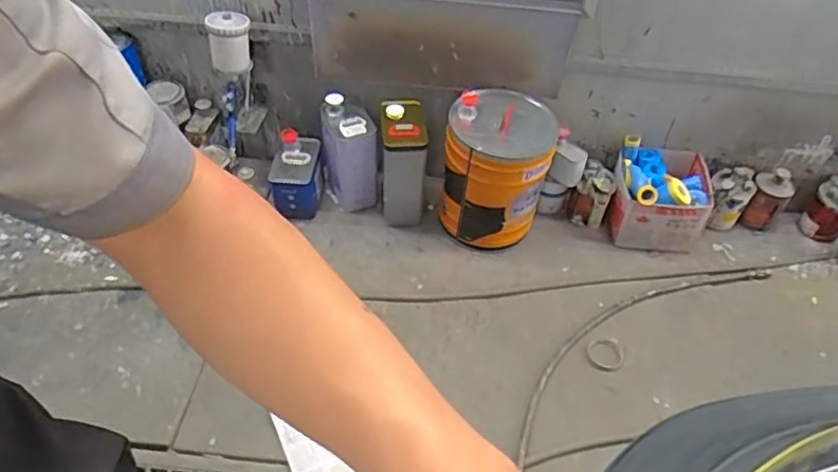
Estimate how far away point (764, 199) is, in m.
1.635
